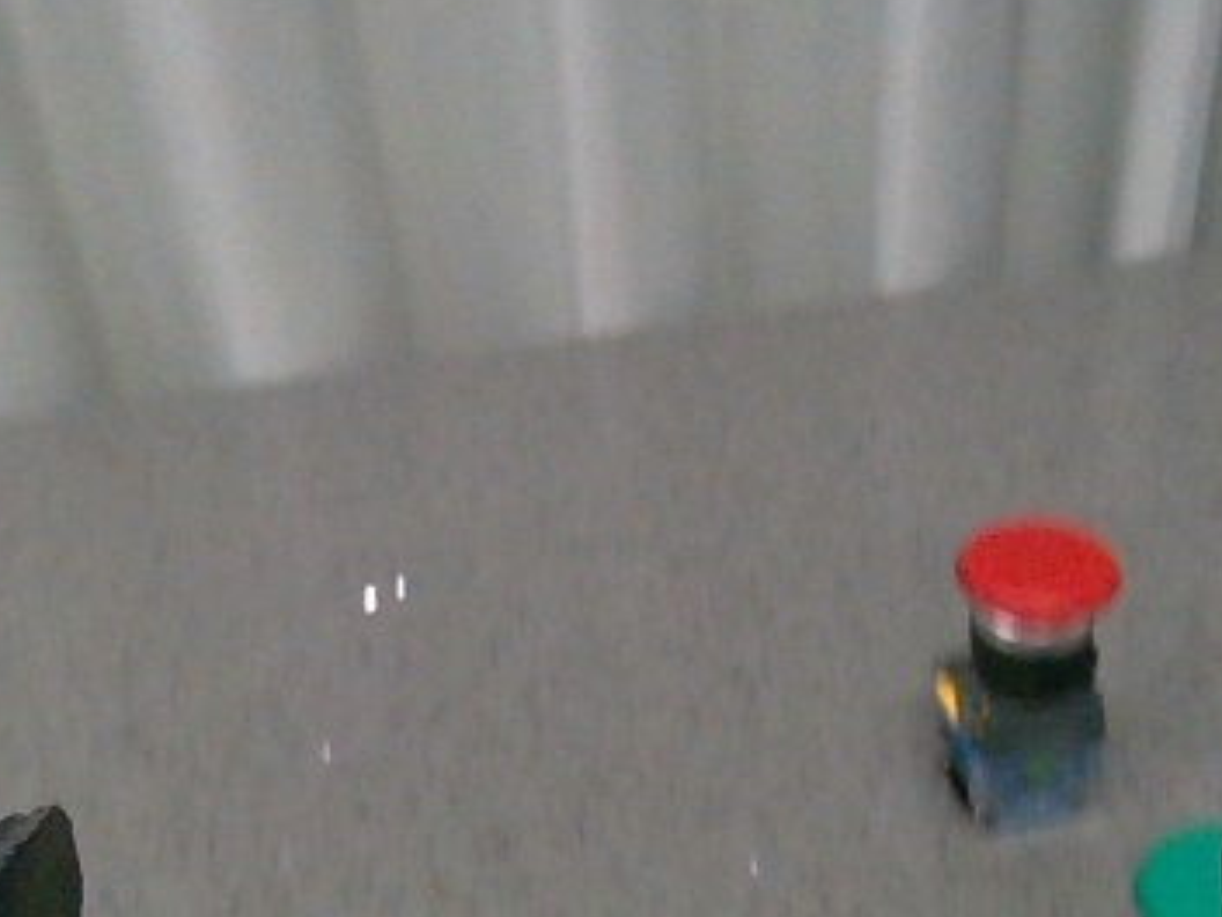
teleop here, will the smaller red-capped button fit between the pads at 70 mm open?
yes
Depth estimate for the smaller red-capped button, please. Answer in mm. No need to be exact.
Close to 327 mm.
